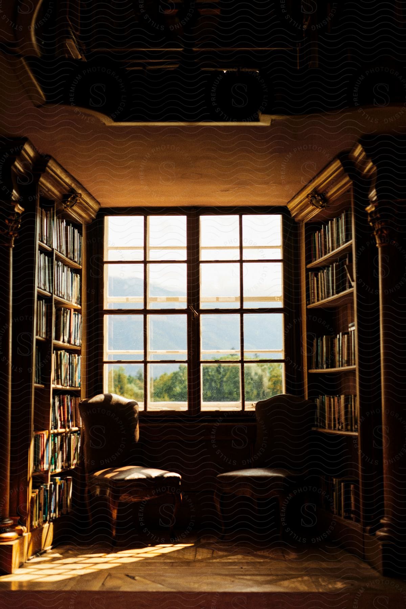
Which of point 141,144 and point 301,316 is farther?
point 301,316

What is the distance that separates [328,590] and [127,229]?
332 centimetres

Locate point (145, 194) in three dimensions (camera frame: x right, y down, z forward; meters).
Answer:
(-0.46, -0.87, 5.14)

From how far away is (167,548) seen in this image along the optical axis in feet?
14.7

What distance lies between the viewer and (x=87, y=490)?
490 cm

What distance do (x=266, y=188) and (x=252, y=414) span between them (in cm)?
183

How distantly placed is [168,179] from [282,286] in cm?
141

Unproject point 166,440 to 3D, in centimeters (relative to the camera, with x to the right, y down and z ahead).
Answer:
(-29, 110, 524)

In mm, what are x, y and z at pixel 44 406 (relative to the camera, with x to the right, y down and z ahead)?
(-1079, 697, 4406)

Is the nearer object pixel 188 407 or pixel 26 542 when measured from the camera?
pixel 26 542

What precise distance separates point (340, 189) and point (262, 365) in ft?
5.46

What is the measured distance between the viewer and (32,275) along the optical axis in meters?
4.12

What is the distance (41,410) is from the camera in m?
4.41

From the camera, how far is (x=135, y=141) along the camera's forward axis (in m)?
4.01

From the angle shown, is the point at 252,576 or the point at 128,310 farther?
the point at 128,310

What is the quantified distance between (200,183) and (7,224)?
1538 millimetres

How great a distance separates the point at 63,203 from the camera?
4.79 meters

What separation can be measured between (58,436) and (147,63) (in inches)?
102

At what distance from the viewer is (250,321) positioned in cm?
547

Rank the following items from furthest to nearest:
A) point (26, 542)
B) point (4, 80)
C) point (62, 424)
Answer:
point (62, 424) > point (26, 542) > point (4, 80)

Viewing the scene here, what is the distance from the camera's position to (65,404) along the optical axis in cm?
479

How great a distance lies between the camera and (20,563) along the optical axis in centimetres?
384

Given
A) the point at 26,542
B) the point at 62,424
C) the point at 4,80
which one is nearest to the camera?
the point at 4,80
